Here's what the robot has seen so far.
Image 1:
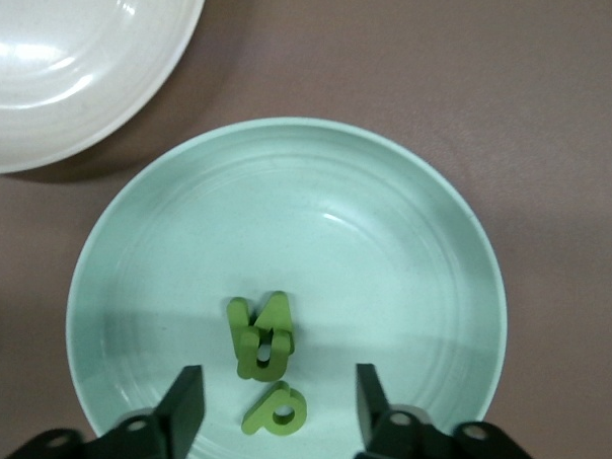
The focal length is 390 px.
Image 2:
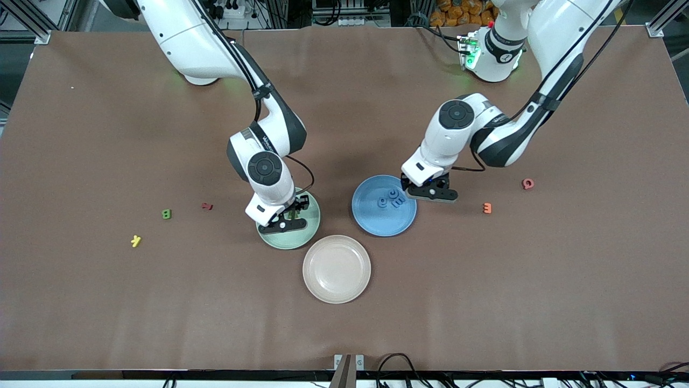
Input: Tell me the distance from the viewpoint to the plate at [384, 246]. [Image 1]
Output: About 19.5 cm
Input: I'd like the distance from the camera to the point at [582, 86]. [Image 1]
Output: About 19.4 cm
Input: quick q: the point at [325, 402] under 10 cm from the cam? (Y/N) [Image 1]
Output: N
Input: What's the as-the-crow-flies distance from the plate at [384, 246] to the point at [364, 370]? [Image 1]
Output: About 6.8 cm
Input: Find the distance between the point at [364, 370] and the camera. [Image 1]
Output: About 14.6 cm
